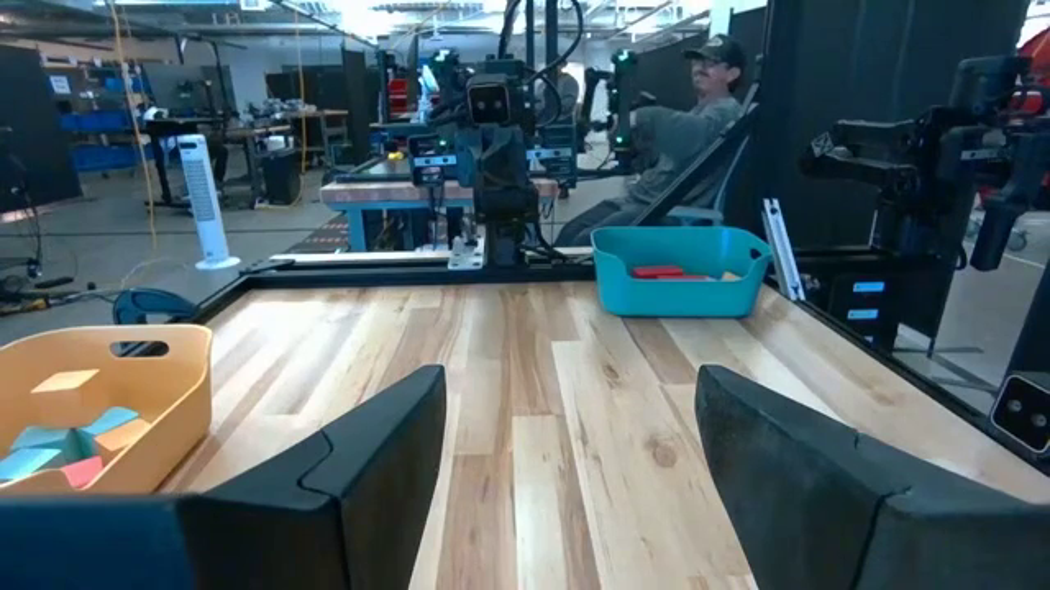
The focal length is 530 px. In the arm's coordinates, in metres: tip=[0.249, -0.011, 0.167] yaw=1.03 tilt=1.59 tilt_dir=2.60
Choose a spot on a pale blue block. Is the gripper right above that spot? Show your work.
Pale blue block: at (30, 459)
Where the gripper would land: below the image
Gap right in the image ≈ -0.332 m
Gap up in the image ≈ 0.186 m
Image right, in the arm's axes = (cos(yaw), sin(yaw)) = (cos(1.03), sin(1.03)) = (0.515, 0.857)
Image up, in the arm's axes = (-sin(yaw), cos(yaw)) = (-0.857, 0.515)
Move = gap right × image right + gap up × image up = -0.332 × (0.515, 0.857) + 0.186 × (-0.857, 0.515) = (-0.330, -0.189) m
Target = tip + move = (0.249, -0.011) + (-0.330, -0.189) = (-0.081, -0.200) m
Length of the move = √((-0.330)² + (-0.189)²) = 0.380 m
Lined up (within 0.02 m)? 0.380 ≥ 0.02, so no
